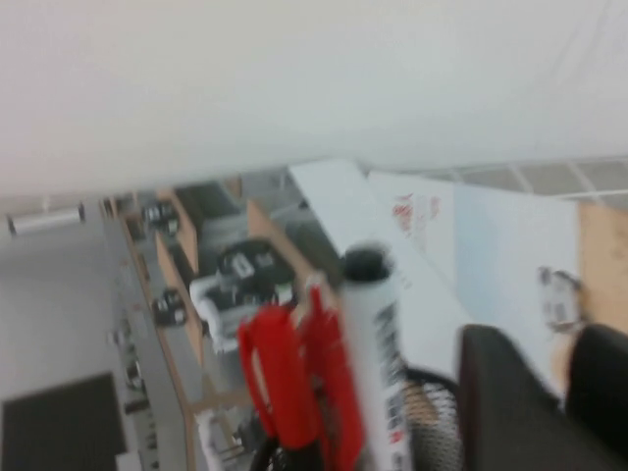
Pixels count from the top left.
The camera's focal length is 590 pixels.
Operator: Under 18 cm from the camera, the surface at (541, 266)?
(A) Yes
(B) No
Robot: (B) No
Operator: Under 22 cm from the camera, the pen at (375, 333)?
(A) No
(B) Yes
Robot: (B) Yes
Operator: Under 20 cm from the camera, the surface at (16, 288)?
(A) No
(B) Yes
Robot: (A) No
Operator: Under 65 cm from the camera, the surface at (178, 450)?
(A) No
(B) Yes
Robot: (B) Yes
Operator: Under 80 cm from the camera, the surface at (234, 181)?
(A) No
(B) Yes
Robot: (B) Yes
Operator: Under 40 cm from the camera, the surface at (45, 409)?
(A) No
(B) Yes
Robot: (B) Yes
